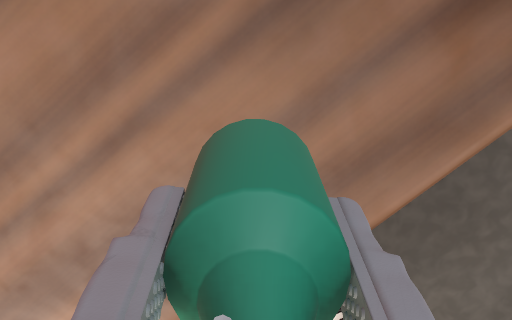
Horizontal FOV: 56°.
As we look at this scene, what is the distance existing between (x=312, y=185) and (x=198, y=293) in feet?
0.141

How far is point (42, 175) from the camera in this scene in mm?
278

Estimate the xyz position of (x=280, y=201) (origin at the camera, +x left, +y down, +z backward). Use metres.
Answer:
(-0.006, 0.010, -0.114)

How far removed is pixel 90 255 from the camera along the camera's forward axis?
0.970 feet

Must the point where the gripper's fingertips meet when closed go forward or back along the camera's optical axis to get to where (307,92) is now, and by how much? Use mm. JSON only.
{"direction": "forward", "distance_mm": 96}

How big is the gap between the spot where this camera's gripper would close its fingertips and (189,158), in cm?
11.6

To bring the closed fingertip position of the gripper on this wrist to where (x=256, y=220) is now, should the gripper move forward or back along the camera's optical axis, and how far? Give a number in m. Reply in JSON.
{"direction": "back", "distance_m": 0.057}

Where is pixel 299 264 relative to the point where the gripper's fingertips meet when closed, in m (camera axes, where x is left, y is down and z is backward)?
(-0.010, 0.005, 0.060)

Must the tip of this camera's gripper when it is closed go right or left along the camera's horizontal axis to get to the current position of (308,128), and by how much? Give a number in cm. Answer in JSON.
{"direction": "right", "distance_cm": 3.0}

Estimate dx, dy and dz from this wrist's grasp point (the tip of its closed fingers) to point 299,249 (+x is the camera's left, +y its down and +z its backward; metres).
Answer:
(-0.010, 0.002, 0.058)

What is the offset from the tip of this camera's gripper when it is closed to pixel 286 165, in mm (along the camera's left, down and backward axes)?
(-9, -17, 32)

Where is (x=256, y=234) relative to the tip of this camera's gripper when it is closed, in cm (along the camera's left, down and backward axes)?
(-0.1, -0.2, 5.9)

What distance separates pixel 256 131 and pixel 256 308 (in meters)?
0.081

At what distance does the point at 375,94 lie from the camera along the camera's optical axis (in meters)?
0.265

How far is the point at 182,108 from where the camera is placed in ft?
0.872

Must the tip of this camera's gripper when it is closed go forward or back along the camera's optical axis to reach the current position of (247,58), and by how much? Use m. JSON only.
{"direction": "forward", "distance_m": 0.090}

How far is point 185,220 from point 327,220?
0.113 ft

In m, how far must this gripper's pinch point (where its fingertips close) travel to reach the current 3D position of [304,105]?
0.113

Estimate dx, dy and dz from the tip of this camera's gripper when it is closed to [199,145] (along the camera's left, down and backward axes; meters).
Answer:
(0.031, -0.027, -0.105)

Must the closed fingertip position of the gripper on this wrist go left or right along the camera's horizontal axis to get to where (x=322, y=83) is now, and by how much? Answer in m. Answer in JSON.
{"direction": "right", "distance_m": 0.037}
